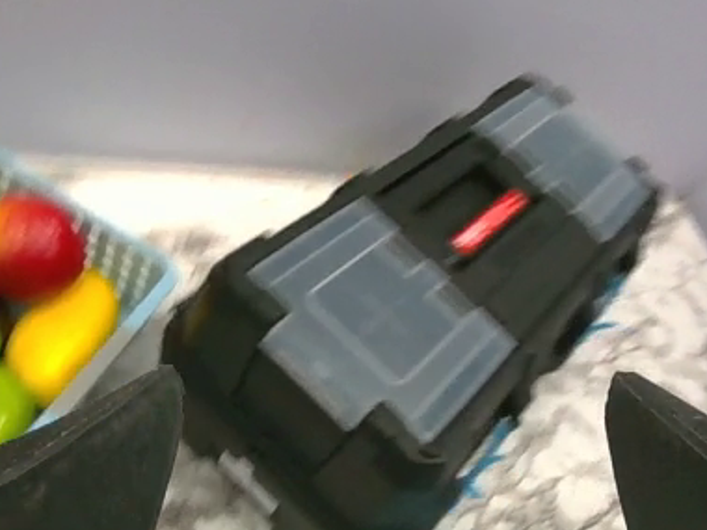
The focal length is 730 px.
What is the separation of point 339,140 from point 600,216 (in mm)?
292

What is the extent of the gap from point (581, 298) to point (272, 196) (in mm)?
348

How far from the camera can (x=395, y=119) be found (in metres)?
0.748

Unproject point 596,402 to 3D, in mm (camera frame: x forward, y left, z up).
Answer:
(733, -253, -143)

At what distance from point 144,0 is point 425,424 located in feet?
1.271

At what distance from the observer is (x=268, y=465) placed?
453 mm

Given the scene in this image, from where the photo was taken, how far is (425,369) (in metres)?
0.423

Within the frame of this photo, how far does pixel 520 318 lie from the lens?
0.474m

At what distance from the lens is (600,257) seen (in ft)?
1.781

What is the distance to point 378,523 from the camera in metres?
0.424

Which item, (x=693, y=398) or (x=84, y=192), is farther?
(x=693, y=398)

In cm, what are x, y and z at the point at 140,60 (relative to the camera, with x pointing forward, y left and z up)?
(61.6, 17.1, 16.5)

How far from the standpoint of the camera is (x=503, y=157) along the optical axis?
57.0 centimetres

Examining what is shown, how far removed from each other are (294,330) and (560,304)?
19.8cm

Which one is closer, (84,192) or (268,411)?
(268,411)

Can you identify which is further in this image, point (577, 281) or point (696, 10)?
point (696, 10)

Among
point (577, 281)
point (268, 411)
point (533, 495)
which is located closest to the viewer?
point (268, 411)

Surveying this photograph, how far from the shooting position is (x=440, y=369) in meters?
0.427

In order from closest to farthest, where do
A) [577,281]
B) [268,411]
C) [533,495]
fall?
[268,411] < [577,281] < [533,495]

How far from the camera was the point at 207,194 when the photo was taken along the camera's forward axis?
2.348 feet

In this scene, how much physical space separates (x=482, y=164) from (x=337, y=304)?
196 mm

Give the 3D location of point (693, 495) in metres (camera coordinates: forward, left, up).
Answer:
(0.099, -0.049, -0.033)

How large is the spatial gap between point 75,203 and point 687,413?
51.4cm
